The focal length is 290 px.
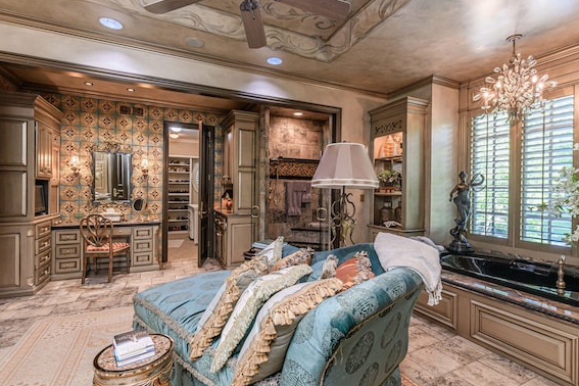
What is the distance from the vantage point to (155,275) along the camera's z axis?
470cm

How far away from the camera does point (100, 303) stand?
11.6 ft

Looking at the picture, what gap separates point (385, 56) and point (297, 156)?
8.83ft

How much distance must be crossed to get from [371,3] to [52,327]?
4.28 m

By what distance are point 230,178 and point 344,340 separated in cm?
452

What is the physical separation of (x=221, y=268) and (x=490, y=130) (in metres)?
4.59

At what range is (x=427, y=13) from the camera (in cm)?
243

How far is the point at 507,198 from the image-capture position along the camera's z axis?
3374 mm

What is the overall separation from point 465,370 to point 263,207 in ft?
11.5

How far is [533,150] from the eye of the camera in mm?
3118

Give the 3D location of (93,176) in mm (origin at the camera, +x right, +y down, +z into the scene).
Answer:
(-3282, -279, 5046)

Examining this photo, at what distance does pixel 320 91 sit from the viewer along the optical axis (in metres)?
4.11

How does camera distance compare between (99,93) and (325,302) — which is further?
(99,93)

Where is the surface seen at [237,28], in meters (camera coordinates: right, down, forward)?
(-0.52, -1.66, 2.97)

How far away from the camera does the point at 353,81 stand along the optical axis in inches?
160

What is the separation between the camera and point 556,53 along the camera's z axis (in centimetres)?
299

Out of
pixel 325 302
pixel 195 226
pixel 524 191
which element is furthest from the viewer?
pixel 195 226

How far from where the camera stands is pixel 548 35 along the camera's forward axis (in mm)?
2705

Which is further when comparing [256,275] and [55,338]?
[55,338]

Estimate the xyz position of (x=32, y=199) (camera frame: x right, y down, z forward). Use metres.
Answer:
(-3.24, 0.09, 3.83)

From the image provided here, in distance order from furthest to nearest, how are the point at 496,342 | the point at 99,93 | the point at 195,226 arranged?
the point at 195,226 > the point at 99,93 > the point at 496,342

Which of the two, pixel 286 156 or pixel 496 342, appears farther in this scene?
pixel 286 156

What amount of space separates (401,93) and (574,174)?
2346mm
